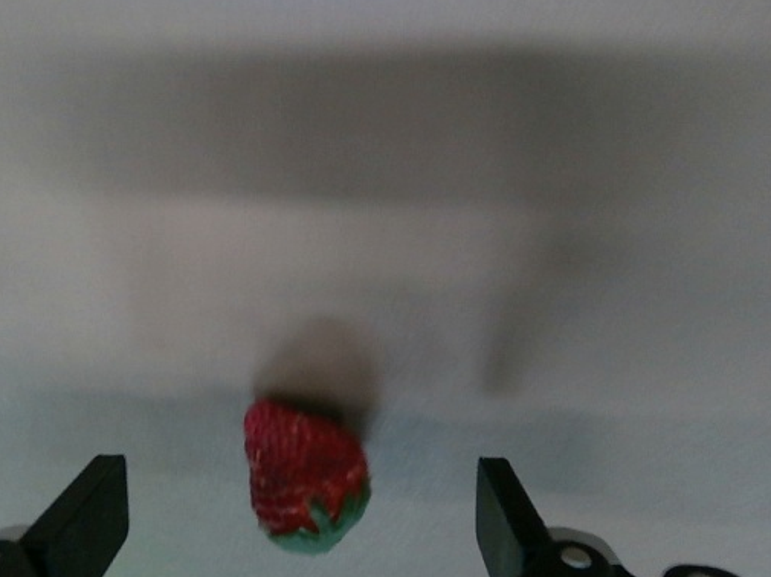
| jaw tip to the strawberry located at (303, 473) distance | 14 mm. |
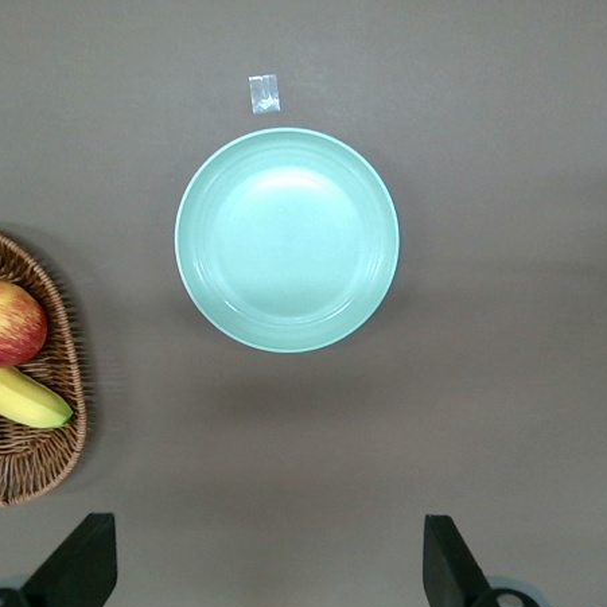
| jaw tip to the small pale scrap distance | 394 mm. |
